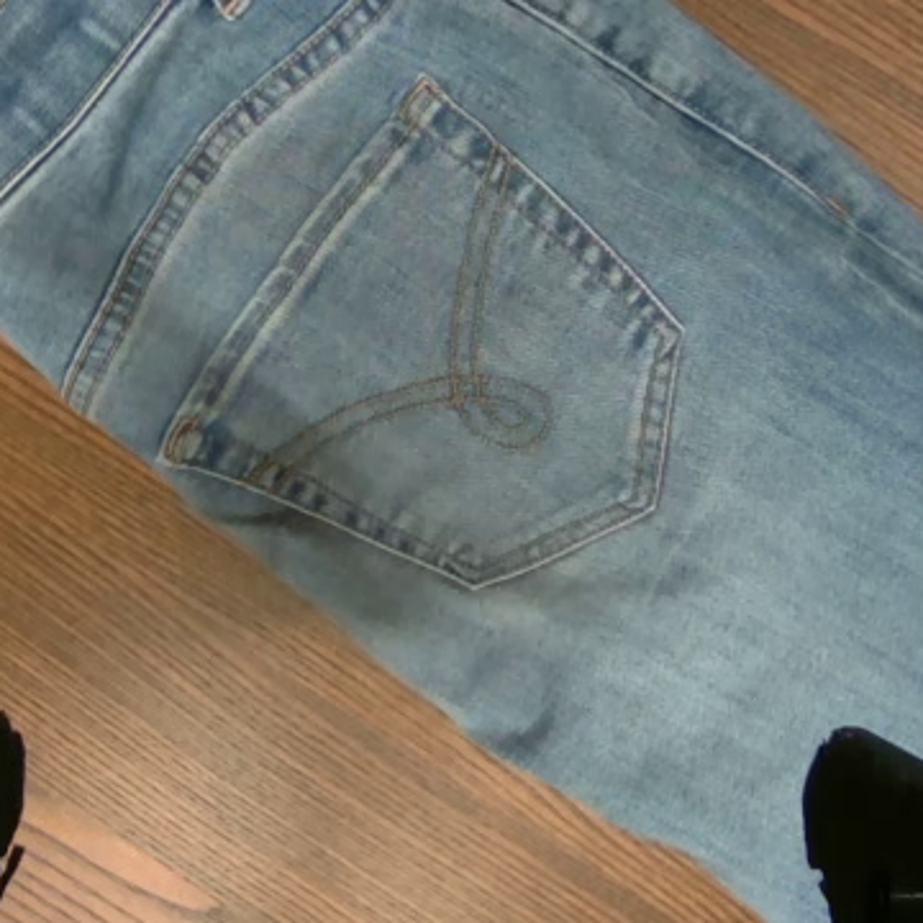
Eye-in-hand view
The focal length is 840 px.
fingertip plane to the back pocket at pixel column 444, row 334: 21 cm
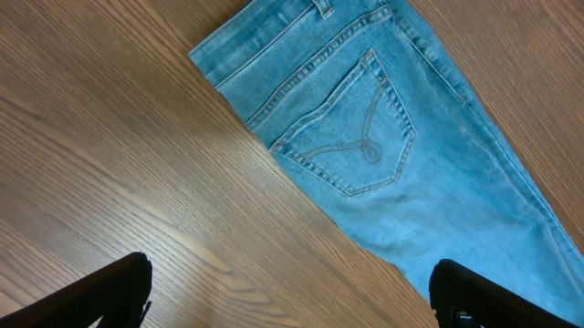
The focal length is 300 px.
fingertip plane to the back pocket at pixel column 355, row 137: 23 cm
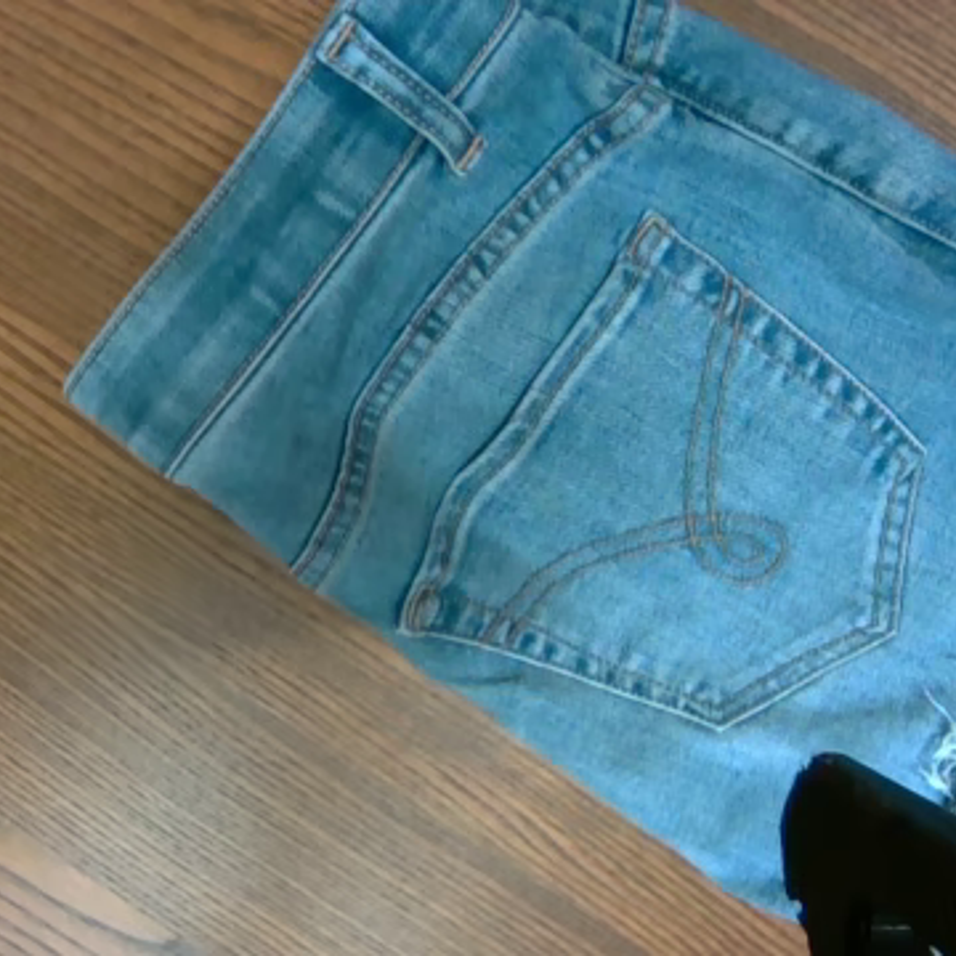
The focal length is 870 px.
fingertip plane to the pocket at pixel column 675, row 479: 19 cm
